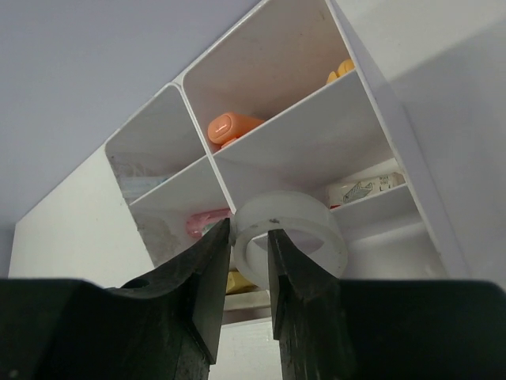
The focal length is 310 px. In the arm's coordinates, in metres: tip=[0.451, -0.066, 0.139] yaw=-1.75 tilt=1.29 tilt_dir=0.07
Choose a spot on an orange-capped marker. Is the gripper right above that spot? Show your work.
Orange-capped marker: at (231, 127)
Where the gripper would land: (247, 227)
Offset right in the image ≈ -0.012 m
Offset up in the image ≈ 0.058 m
Image right, in the arm's axes = (cos(yaw), sin(yaw)) = (cos(-1.75), sin(-1.75)) = (-0.178, -0.984)
Image up, in the arm's axes = (-sin(yaw), cos(yaw)) = (0.984, -0.178)
Move = offset right * image right + offset up * image up = -0.012 * (-0.178, -0.984) + 0.058 * (0.984, -0.178) = (0.059, 0.001) m
Goal = tip + move = (0.451, -0.066) + (0.059, 0.001) = (0.510, -0.065) m
Length of the move = sqrt(0.059^2 + 0.001^2) = 0.059 m
Lined up (within 0.02 m)? 0.059 >= 0.02, so no
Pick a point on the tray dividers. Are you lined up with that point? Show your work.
Tray dividers: at (285, 131)
Where the gripper would land: (247, 227)
Offset right in the image ≈ 0.012 m
Offset up in the image ≈ 0.054 m
Image right, in the arm's axes = (cos(yaw), sin(yaw)) = (cos(-1.75), sin(-1.75)) = (-0.178, -0.984)
Image up, in the arm's axes = (-sin(yaw), cos(yaw)) = (0.984, -0.178)
Move = offset right * image right + offset up * image up = 0.012 * (-0.178, -0.984) + 0.054 * (0.984, -0.178) = (0.051, -0.021) m
Goal = tip + move = (0.451, -0.066) + (0.051, -0.021) = (0.502, -0.087) m
Length of the move = sqrt(0.051^2 + (-0.021)^2) = 0.055 m
Lined up (within 0.02 m)? 0.055 >= 0.02, so no
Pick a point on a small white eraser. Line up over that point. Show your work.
Small white eraser: at (365, 189)
Where the gripper would land: (247, 227)
Offset right in the image ≈ 0.022 m
Offset up in the image ≈ 0.040 m
Image right, in the arm's axes = (cos(yaw), sin(yaw)) = (cos(-1.75), sin(-1.75)) = (-0.178, -0.984)
Image up, in the arm's axes = (-sin(yaw), cos(yaw)) = (0.984, -0.178)
Move = offset right * image right + offset up * image up = 0.022 * (-0.178, -0.984) + 0.040 * (0.984, -0.178) = (0.035, -0.029) m
Goal = tip + move = (0.451, -0.066) + (0.035, -0.029) = (0.486, -0.095) m
Length of the move = sqrt(0.035^2 + (-0.029)^2) = 0.045 m
Lined up already (within 0.02 m)? 0.045 >= 0.02, so no
